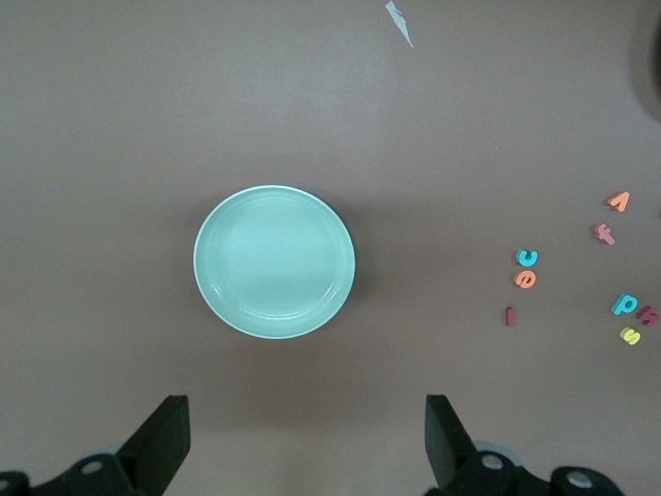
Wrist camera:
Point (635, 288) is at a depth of 55.3 centimeters.
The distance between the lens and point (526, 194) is 51.1 centimeters.
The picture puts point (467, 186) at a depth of 50.4 centimeters.
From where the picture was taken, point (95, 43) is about 44.2 centimeters away.
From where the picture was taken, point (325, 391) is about 57.2 centimeters away.
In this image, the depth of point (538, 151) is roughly 49.7 centimeters.
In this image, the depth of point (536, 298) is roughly 55.0 centimeters.
